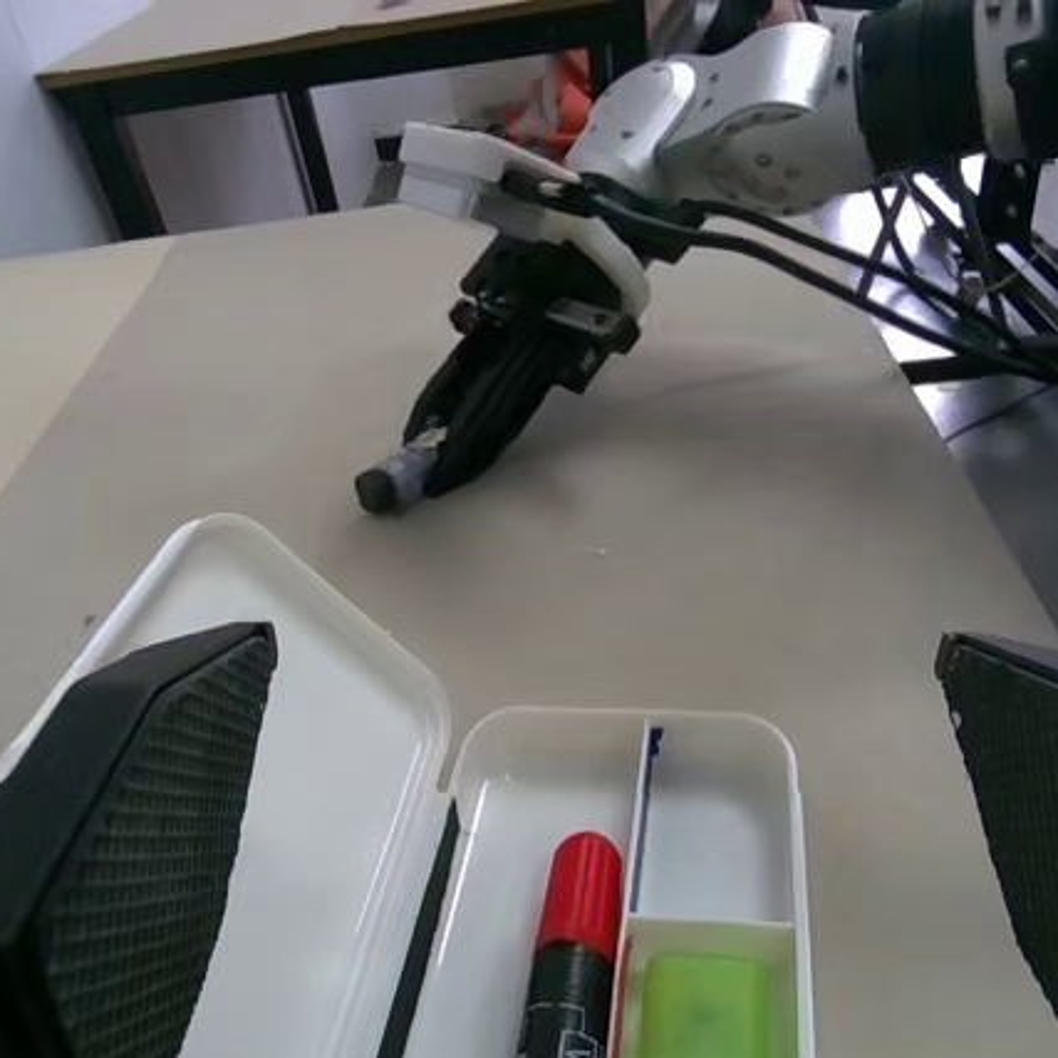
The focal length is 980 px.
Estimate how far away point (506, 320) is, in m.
0.358
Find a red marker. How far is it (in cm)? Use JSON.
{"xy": [568, 997], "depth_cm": 19.7}
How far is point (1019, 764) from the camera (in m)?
0.085
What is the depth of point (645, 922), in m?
0.199
